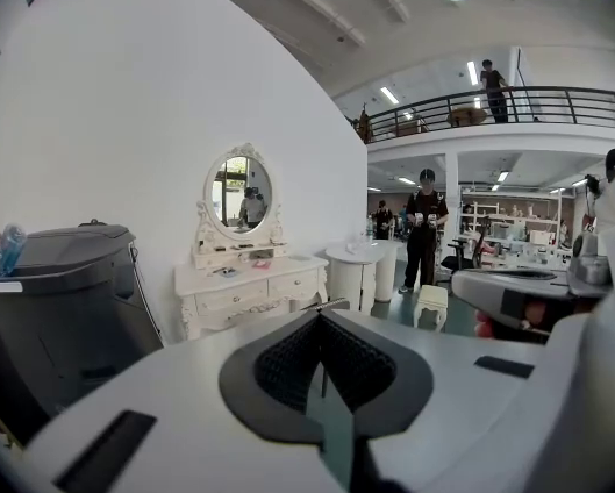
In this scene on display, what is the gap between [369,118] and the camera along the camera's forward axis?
12.278 feet

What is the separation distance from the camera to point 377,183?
204.16 inches

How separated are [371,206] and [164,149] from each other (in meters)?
5.743

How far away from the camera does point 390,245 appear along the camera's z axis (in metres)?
1.895

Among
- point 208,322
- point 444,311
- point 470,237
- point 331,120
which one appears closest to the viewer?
point 208,322

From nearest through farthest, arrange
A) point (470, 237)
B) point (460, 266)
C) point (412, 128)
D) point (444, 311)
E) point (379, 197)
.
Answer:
point (444, 311), point (460, 266), point (470, 237), point (412, 128), point (379, 197)

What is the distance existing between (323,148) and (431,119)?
3361mm

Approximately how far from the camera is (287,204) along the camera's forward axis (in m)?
1.459

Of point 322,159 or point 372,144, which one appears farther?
point 372,144

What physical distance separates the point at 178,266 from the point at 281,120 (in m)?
1.370

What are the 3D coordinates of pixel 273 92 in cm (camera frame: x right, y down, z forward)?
(-30.5, -128.3, 114.0)

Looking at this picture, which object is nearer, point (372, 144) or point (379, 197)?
point (372, 144)

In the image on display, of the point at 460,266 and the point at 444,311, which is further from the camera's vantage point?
the point at 460,266

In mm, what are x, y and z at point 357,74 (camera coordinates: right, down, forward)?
(1332, -4701, 3386)

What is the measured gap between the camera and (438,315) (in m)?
1.527

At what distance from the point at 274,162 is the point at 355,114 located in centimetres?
508.1

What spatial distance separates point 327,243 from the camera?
1.876 metres

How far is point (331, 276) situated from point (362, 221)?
105.0cm

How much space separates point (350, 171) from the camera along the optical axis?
6.477 feet

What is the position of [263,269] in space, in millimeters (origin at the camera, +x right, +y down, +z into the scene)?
(-274, 143, 1080)

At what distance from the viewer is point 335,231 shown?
1941mm

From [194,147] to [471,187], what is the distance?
428.3 centimetres

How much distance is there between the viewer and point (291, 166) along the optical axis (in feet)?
4.634
